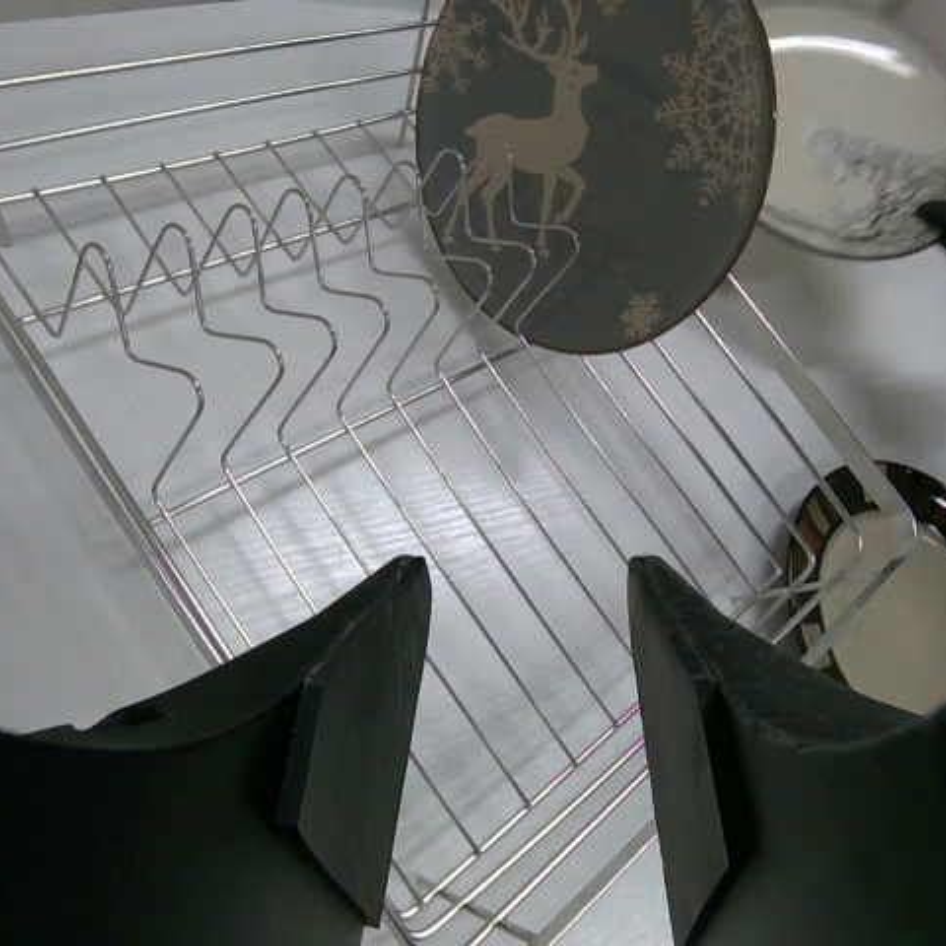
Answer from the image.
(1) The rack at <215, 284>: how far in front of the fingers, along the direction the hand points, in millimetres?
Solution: 254 millimetres
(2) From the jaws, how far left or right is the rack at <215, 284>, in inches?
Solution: left 6.8 inches
